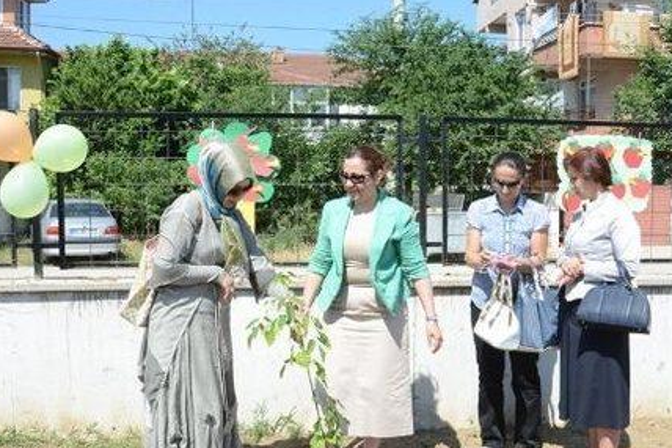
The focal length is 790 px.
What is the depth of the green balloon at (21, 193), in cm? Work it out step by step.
Edges: (25, 162), (25, 219)
Physical size: about 32.3 cm
Size in the image = 219 - 162 = 57 px
Depth = focal length * physical size / size in the image = 790 * 32.3 / 57 = 447.7 cm
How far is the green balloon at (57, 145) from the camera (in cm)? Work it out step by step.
Edges: (32, 150), (88, 149)
Physical size: about 32.0 cm
Size in the image = sqrt((88 - 32)^2 + (150 - 149)^2) = 56 px
Depth = focal length * physical size / size in the image = 790 * 32.0 / 56 = 451.4 cm
